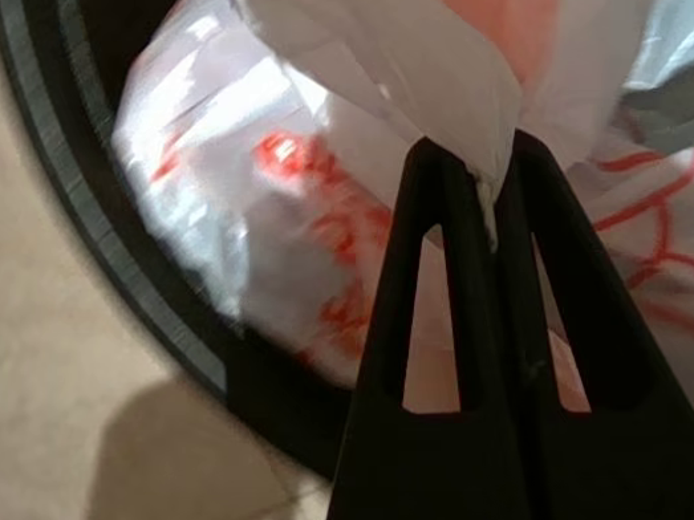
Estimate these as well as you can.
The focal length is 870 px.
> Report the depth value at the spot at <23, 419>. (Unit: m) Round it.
Looks like 0.54 m.
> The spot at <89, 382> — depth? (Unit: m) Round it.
Around 0.52 m.
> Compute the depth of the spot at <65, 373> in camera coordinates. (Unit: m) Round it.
It's about 0.52 m away.
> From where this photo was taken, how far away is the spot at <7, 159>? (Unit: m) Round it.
The spot at <7, 159> sits about 0.49 m away.
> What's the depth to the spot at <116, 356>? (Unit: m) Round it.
It's 0.51 m away.
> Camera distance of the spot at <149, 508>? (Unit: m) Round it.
The spot at <149, 508> sits about 0.54 m away.
